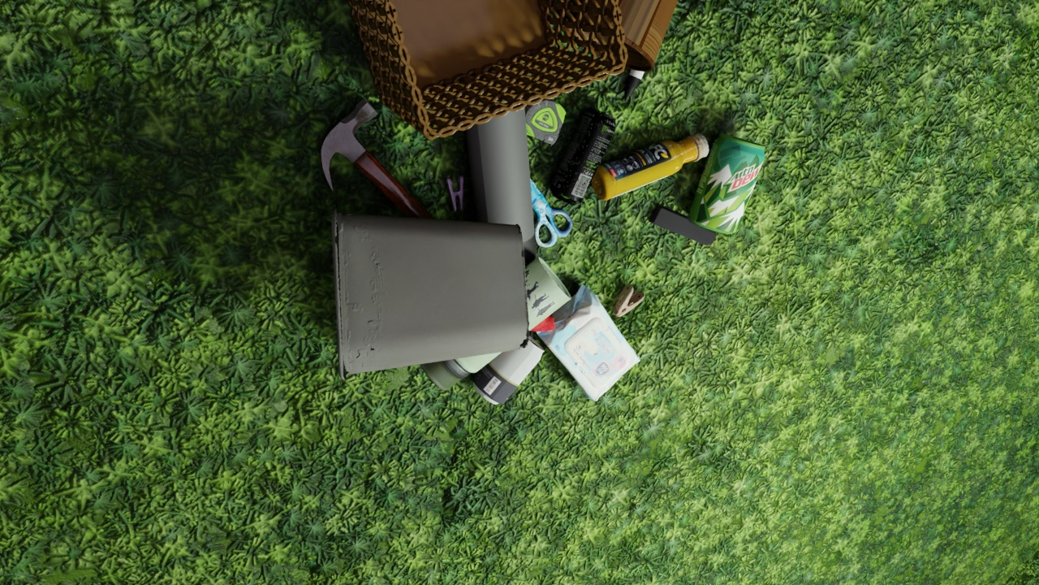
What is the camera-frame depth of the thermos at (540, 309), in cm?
106.3
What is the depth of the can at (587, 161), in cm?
108.4
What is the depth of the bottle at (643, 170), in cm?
113.5
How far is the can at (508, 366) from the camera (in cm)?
117.6
